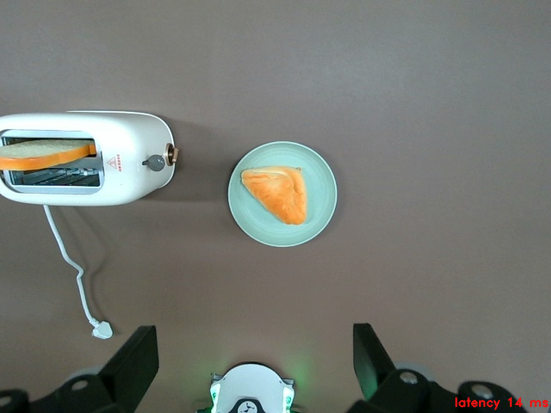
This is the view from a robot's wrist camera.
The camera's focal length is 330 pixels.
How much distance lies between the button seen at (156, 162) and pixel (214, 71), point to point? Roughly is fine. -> Around 206 mm
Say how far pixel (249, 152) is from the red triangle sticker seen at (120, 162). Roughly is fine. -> Around 225 mm
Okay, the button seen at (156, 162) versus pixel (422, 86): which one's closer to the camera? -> The button seen at (156, 162)
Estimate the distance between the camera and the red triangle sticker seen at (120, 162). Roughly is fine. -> Around 454 mm
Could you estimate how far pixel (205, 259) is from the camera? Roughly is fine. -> Around 668 mm
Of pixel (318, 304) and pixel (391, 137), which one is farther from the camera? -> Pixel (318, 304)
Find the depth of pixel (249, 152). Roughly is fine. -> Around 604 mm
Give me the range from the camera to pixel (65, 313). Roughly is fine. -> Around 710 mm
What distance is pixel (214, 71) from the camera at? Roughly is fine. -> Around 570 mm
